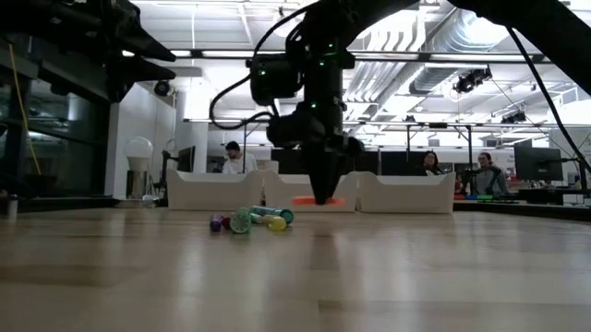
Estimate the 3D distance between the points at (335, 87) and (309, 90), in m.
0.036
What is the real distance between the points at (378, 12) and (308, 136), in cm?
22.9
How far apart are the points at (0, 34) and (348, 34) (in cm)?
45.6
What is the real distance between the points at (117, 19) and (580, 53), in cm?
58.0
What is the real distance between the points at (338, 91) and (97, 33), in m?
0.327
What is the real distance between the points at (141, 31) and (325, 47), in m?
0.254
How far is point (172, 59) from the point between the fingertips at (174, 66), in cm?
1.8
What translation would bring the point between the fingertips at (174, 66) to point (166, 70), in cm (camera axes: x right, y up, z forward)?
-1.5, -0.2, 1.0
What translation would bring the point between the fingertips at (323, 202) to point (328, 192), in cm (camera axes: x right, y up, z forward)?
0.5, 1.5, -1.0
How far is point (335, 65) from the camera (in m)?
0.419
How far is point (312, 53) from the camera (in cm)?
46.5
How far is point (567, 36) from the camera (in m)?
0.377
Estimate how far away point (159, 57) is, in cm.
41.5
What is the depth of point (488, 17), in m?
0.440
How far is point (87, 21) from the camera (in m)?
0.391
